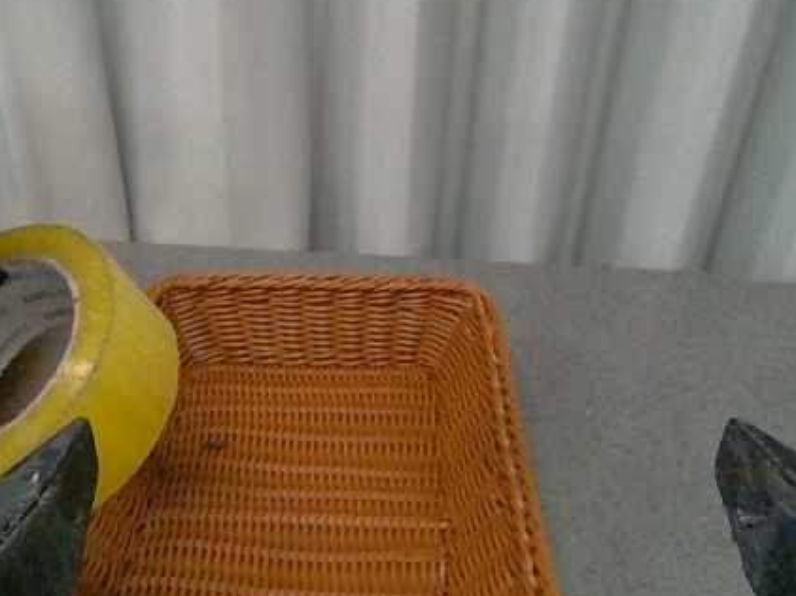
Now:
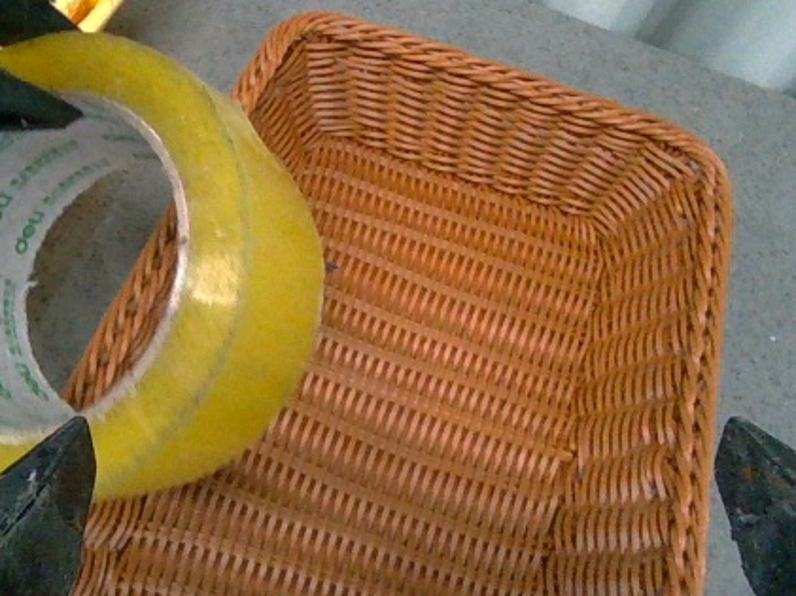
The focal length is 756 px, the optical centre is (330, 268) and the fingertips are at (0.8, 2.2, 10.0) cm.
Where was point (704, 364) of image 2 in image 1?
[507, 410]
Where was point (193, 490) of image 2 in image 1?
out of view
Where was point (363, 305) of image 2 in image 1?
[255, 464]
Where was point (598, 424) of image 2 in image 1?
[457, 490]
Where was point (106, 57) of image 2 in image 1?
[19, 233]
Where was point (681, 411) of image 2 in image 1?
[500, 443]
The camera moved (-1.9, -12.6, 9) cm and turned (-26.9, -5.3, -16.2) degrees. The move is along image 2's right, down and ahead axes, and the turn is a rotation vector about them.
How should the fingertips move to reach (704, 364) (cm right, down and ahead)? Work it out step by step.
Match in image 1: (507, 410)
Lens distortion: small
With the camera's turn undone = (507, 410) rotated by (26.9, 5.3, 16.2) degrees = (587, 108)
Parallax in y = 108 − 364 = -256 px
Pixels from centre = 108 − 268 = -160 px
Depth = (focal length × move down − pixels from centre × move ahead) / parallax = (756 × (-12.6) − (-160) × 9) / (-256) = (-9525.6 − (-1440)) / (-256) = -8085.6 / (-256) = 31.6 cm
Right of the camera ≈ 15.8 cm
Down from the camera ≈ 4.0 cm
From the fingertips = (right, down, depth) − fingertips = (15.8, 4.0, 31.6) − (0.8, 2.2, 10.0) = (15.0, 1.8, 21.6) cm
Between the fingers? no
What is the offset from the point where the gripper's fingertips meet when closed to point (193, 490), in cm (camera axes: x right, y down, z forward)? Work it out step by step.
Match in image 1: out of view, so can't triangulate
Depth by eye ≈ 31.0 cm
Right of the camera = (x − centre x) × depth / focal length = (193 − 330) × 31.0 / 756 = -5.6 cm
Down from the camera = (y − centre y) × depth / focal length = (490 − 268) × 31.0 / 756 = 9.1 cm
From the fingertips = (right, down, depth) − fingertips = (-5.6, 9.1, 31.0) − (0.8, 2.2, 10.0) = (-6.4, 6.9, 21.0) cm
Between the fingers? no
